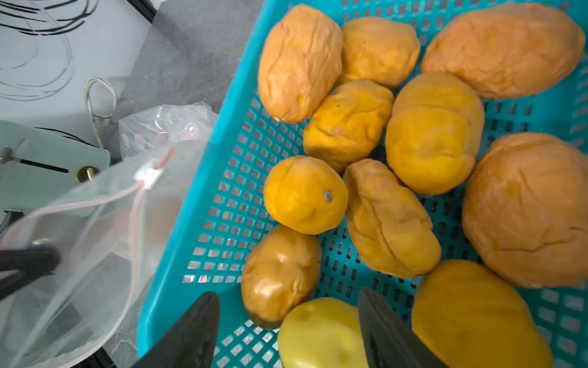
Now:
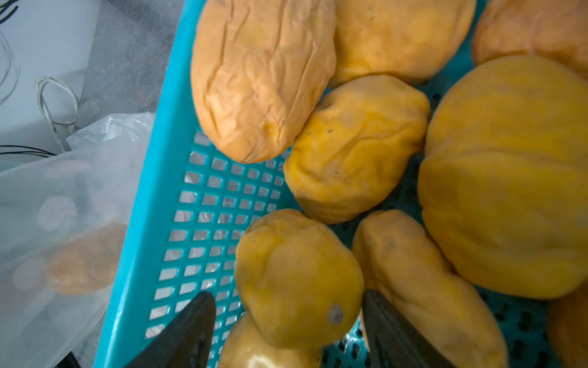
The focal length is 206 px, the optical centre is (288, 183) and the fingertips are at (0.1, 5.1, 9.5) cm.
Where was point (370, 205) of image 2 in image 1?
[360, 156]
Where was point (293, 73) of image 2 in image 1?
[317, 67]
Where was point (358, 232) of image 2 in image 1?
[347, 171]
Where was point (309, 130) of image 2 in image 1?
[324, 105]
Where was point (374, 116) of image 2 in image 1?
[364, 98]
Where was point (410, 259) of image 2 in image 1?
[379, 178]
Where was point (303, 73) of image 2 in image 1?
[322, 68]
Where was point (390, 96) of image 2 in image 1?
[372, 88]
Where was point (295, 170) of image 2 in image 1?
[314, 130]
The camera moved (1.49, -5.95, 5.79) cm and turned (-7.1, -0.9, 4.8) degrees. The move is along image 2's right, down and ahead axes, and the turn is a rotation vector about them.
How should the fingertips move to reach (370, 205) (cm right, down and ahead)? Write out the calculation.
Match in image 1: (360, 156)
Lens distortion: small
Without the rotation = (360, 156) rotated by (7.1, 0.9, -4.8) degrees = (362, 123)
Shift in y = 123 − 205 = -82 px
Pixels from centre = 123 − 183 = -60 px
Depth = (focal length × move down − pixels from centre × move ahead) ÷ shift = (206 × (-5.95) − (-60) × 5.79) ÷ (-82) = (-1225.7 − (-347.4)) ÷ (-82) = -878.3 ÷ (-82) = 10.7 cm
Right of the camera = (x − centre x) × depth ÷ focal length = (370 − 288) × 10.7 ÷ 206 = 4.3 cm
Down from the camera = (y − centre y) × depth ÷ focal length = (205 − 183) × 10.7 ÷ 206 = 1.1 cm
Offset = (right, down, depth) − fingertips = (4.3, 1.1, 10.7) − (0.1, 5.1, 9.5) = (4.2, -4.0, 1.2) cm
Would the fingertips close on that exact spot? no
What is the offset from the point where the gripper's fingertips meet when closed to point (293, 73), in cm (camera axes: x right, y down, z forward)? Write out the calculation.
Match in image 1: (317, 67)
Lens distortion: small, but non-square pixels can throw off triangulation
Estimated depth ≈ 8.7 cm
Right of the camera ≈ 0.2 cm
Down from the camera ≈ -4.3 cm
Offset = (right, down, depth) − fingertips = (0.2, -4.3, 8.7) − (0.1, 5.1, 9.5) = (0.1, -9.4, -0.8) cm
Would the fingertips close on that exact spot? no
